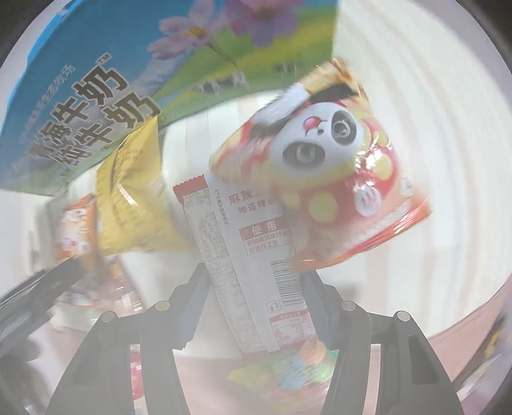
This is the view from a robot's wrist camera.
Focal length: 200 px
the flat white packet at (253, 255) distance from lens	10.3 cm
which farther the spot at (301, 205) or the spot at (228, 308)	The spot at (228, 308)
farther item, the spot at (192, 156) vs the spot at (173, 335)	The spot at (192, 156)
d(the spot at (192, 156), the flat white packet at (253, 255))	7.5 cm
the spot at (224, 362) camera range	12.4 cm
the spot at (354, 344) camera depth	4.9 cm
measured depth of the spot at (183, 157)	12.3 cm
